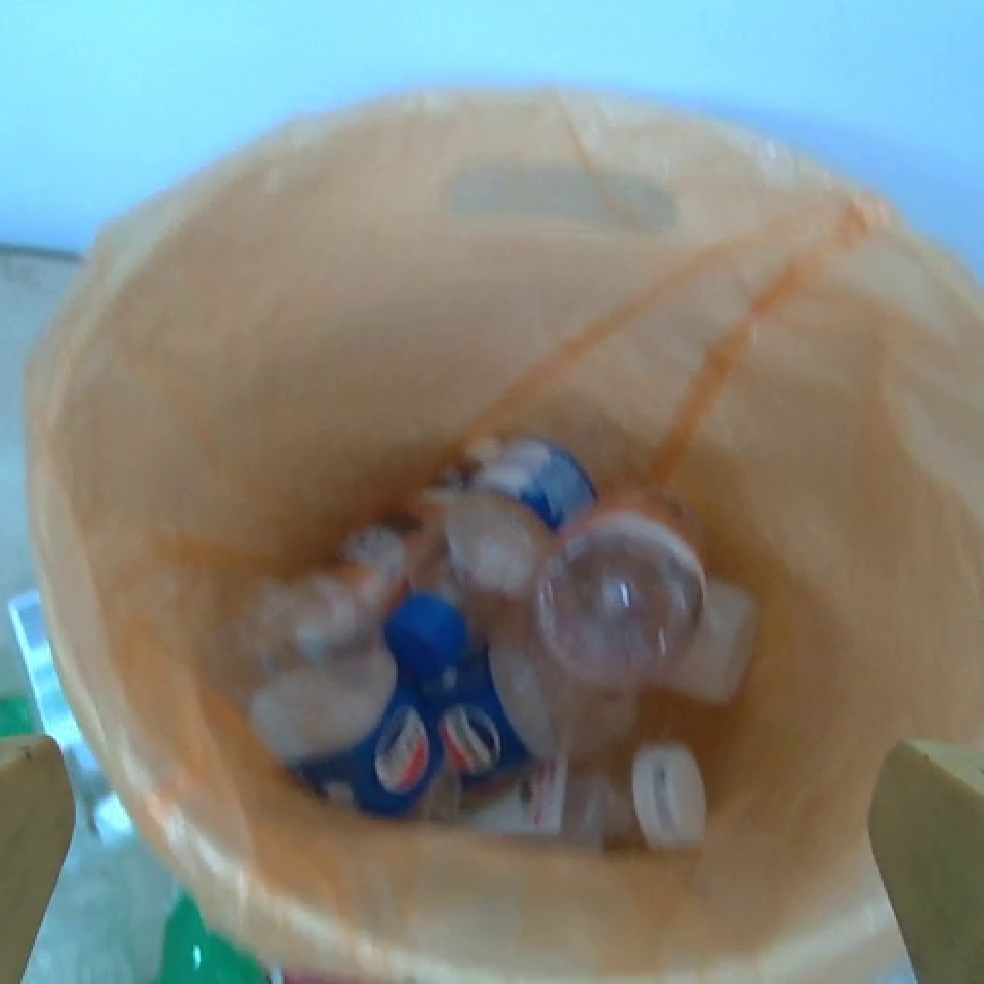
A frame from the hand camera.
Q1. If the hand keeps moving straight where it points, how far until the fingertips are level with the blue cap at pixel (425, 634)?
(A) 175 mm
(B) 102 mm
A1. (A) 175 mm

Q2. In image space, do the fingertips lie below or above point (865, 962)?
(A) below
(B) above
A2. (B) above

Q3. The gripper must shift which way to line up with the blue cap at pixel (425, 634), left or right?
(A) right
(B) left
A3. (B) left

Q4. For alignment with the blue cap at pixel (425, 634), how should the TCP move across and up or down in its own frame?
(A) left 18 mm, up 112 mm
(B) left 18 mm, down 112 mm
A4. (B) left 18 mm, down 112 mm

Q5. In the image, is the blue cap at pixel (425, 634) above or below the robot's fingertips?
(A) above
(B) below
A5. (A) above

